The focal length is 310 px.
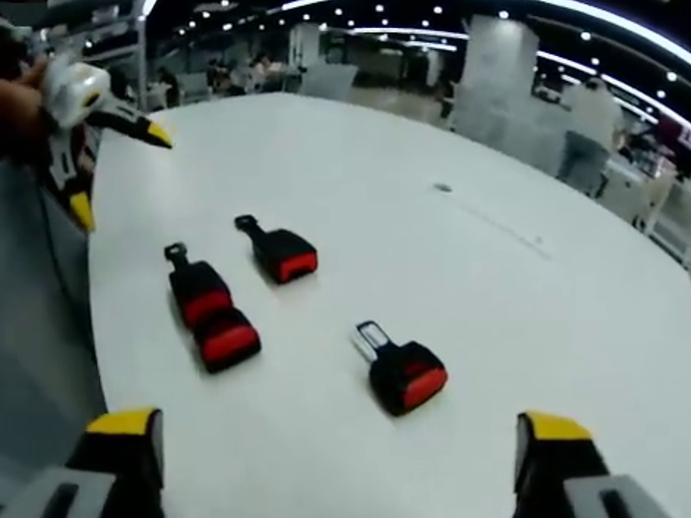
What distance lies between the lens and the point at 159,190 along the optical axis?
500 mm

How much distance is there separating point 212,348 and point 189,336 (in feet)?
0.18

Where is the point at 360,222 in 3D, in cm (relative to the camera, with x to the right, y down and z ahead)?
(2.1, -5.1, 44.2)

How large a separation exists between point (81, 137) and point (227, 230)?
242 mm

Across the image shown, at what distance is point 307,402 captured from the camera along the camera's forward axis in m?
0.22

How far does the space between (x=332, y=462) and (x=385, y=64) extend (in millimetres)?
5948

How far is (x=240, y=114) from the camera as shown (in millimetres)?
1151

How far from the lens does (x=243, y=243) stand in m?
0.38

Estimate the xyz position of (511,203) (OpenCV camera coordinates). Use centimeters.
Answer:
(35.7, -12.2, 59.4)

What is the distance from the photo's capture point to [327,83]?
1583 mm

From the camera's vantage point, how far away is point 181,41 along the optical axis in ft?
13.63

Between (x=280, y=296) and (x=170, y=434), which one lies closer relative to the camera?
(x=170, y=434)

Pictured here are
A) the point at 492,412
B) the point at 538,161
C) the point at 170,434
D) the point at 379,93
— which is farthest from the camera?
the point at 379,93

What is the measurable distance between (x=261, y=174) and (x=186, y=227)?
21.7cm

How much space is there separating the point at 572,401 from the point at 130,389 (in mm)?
404

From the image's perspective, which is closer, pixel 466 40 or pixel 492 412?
pixel 492 412

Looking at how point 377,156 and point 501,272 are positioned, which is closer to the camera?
point 501,272

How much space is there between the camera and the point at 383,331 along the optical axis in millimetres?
279

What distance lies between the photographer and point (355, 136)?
884mm

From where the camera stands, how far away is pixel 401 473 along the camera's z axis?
174 mm

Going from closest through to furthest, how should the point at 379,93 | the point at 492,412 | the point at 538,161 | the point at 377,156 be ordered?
the point at 492,412
the point at 377,156
the point at 538,161
the point at 379,93

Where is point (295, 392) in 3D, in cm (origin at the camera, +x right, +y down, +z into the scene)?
(-3.8, 10.2, 22.1)

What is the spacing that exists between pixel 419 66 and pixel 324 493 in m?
5.70
